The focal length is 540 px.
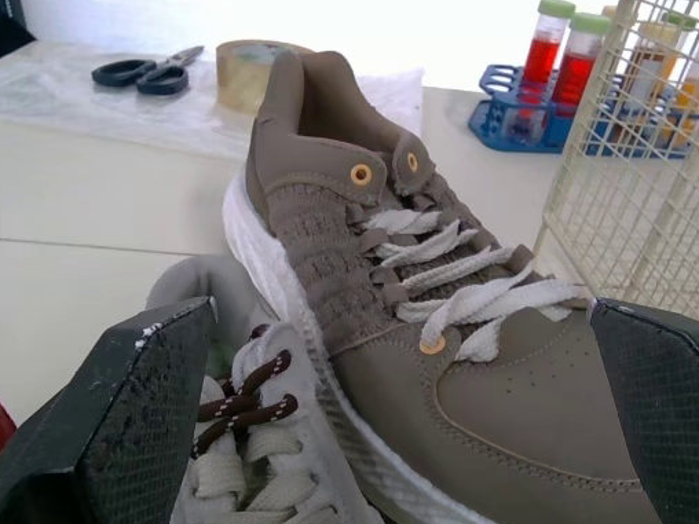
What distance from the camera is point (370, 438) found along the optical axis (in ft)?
0.578

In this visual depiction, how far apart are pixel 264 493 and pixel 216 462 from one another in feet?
0.051

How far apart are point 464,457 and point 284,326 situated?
0.067m

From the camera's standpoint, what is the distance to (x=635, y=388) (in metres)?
0.085

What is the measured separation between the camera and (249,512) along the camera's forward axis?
142 mm

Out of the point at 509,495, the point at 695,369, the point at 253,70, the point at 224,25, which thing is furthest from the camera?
the point at 224,25

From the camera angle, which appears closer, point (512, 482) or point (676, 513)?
point (676, 513)

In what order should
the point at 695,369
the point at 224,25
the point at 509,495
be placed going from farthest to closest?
1. the point at 224,25
2. the point at 509,495
3. the point at 695,369

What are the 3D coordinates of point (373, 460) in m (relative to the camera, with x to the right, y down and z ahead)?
(0.008, 0.065, 0.176)

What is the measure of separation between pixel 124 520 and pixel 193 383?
0.027 meters

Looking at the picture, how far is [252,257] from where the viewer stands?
0.241 metres

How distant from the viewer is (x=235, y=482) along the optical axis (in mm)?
144

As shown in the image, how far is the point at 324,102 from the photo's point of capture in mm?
268

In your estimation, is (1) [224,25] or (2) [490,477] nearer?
(2) [490,477]

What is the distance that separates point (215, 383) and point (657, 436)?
0.414ft

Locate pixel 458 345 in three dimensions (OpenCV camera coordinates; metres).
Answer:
(0.035, 0.027, 0.173)

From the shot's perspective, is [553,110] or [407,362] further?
[553,110]

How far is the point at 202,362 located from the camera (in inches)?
3.67

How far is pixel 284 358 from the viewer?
15.7 centimetres

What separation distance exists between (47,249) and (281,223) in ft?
0.494

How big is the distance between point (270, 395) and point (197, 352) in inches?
2.57

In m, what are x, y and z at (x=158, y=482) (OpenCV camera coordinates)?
(-0.026, 0.030, 0.073)

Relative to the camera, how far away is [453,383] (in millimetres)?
171
